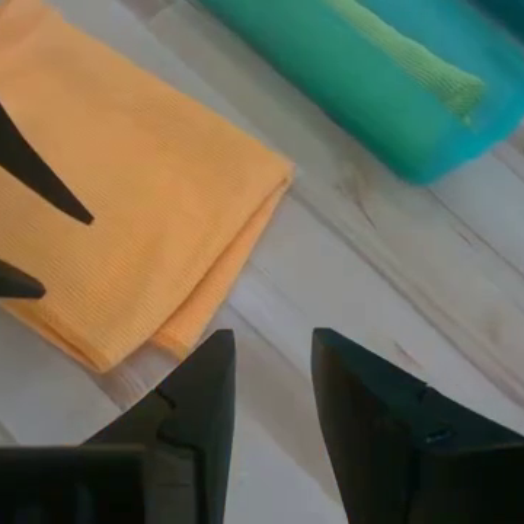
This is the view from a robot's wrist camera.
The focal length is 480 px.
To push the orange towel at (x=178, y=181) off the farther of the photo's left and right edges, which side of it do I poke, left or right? left
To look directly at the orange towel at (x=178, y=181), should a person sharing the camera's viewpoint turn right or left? left
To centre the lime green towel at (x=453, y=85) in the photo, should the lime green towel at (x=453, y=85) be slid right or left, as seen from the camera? left
